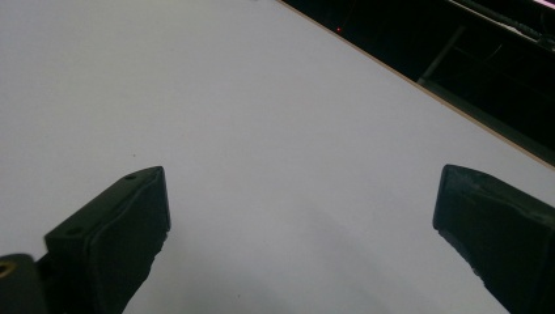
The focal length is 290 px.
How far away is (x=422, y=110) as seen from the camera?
1.121ft

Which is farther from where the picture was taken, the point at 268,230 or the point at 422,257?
the point at 422,257

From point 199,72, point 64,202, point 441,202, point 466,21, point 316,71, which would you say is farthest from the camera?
point 466,21

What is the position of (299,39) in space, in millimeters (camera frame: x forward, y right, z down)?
(376, 29, -155)

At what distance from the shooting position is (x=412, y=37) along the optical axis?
1.47 metres

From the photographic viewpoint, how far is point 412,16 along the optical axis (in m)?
1.43

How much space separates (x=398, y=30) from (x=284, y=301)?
1658mm

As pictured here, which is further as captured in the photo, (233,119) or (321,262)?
(233,119)

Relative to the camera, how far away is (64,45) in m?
0.20

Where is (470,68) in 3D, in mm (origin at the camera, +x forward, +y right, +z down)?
(1394, 955, -436)

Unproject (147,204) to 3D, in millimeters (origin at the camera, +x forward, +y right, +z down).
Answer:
(76, -35, 13)

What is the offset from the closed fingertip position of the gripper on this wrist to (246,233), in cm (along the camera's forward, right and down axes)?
(2.7, -2.4, 3.1)

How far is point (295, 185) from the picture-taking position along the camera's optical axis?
0.573ft

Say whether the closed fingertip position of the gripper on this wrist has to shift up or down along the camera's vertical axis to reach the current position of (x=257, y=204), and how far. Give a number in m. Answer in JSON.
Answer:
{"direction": "down", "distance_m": 0.019}

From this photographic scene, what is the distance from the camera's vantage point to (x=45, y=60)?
7.06 inches

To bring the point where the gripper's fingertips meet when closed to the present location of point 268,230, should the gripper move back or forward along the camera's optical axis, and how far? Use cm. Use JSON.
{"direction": "forward", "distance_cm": 3.2}

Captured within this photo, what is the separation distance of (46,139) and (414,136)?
0.29 meters

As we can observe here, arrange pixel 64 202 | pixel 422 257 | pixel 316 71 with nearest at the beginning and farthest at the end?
pixel 64 202, pixel 422 257, pixel 316 71

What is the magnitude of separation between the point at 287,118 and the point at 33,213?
16.4 centimetres

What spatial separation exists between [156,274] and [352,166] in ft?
0.48

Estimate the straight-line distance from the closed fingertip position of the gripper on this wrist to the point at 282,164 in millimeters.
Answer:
72

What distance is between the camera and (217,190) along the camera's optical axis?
152 millimetres

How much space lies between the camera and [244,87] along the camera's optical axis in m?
0.24

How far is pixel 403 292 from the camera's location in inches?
5.70

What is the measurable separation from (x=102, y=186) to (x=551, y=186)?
1.374 feet

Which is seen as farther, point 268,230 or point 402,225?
point 402,225

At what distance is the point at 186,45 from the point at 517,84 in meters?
1.59
